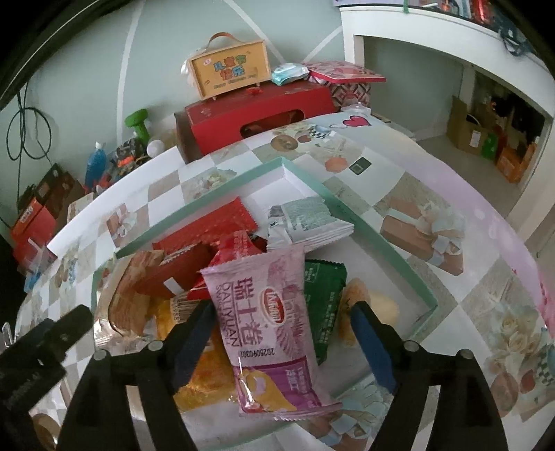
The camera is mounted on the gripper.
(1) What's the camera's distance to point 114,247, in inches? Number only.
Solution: 9.8
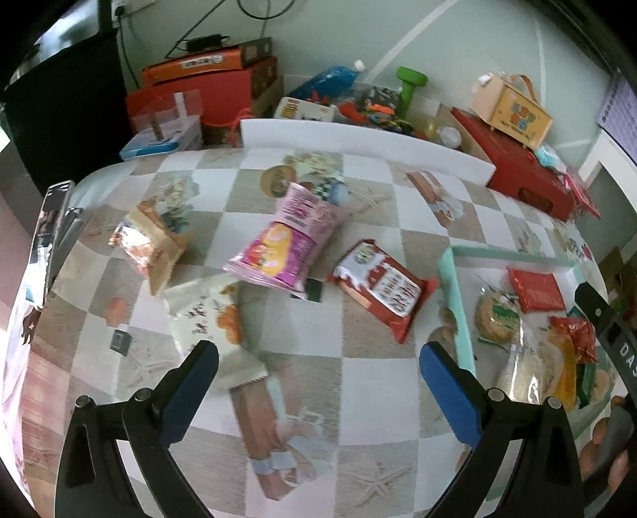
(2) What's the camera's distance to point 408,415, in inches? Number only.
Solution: 5.9
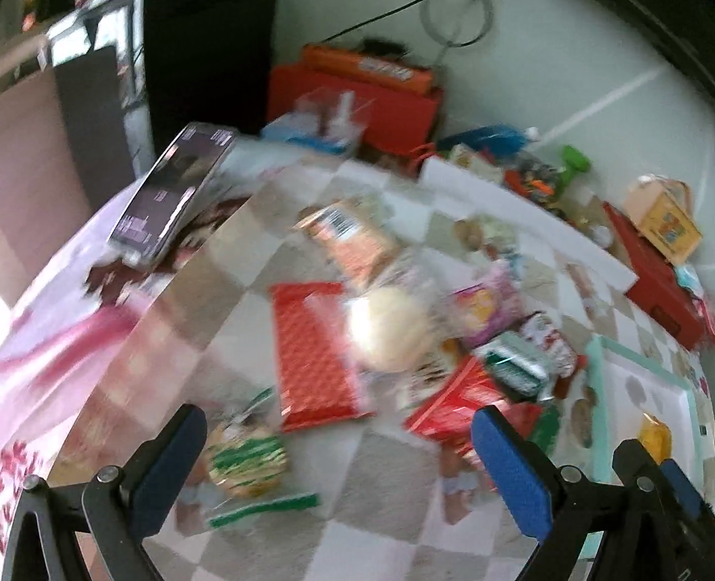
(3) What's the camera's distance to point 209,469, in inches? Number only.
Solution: 5.5
